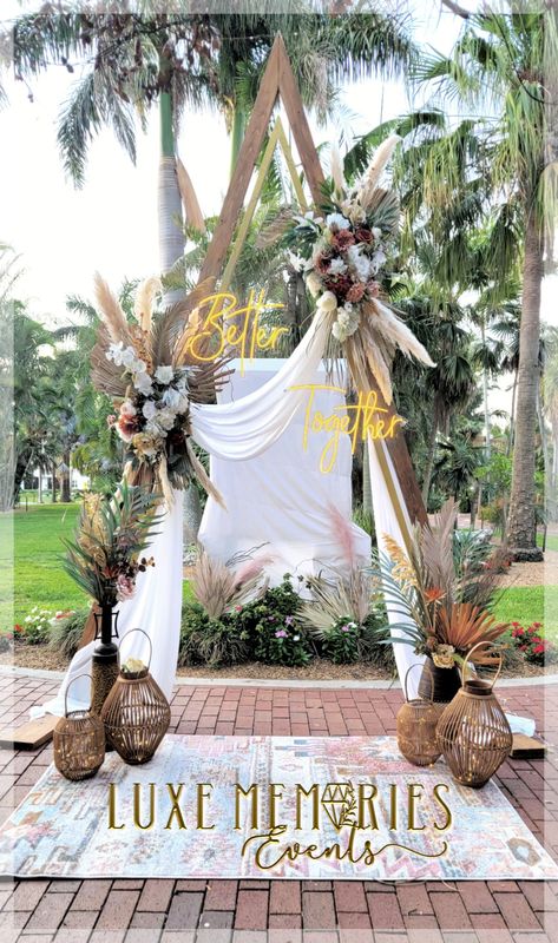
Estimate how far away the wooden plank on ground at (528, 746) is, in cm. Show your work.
Edge pixels: (511, 749), (546, 749)
True size ≈ 19.7 cm
Apparent size = 546 − 511 = 35 px
Focal length ≈ 630 px
Depth = focal length × true size / apparent size = 630 × 19.7 / 35 = 354.6 cm
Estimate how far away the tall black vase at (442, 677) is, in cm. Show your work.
Edge pixels: (454, 665), (442, 704)
True size ≈ 22.2 cm
Apparent size = √((454 − 442)² + (704 − 665)²) = 41 px
Depth = focal length × true size / apparent size = 630 × 22.2 / 41 = 341.1 cm
